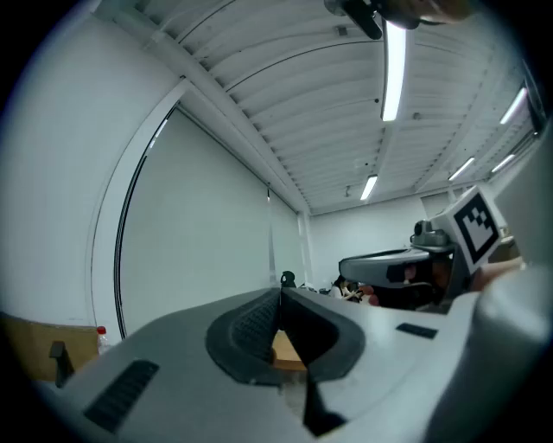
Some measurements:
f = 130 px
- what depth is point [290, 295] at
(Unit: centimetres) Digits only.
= 9.3
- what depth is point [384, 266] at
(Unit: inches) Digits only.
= 4.1
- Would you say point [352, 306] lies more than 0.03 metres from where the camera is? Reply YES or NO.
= YES
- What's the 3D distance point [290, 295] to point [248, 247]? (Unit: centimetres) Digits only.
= 148.1
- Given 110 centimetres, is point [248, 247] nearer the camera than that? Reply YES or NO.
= NO
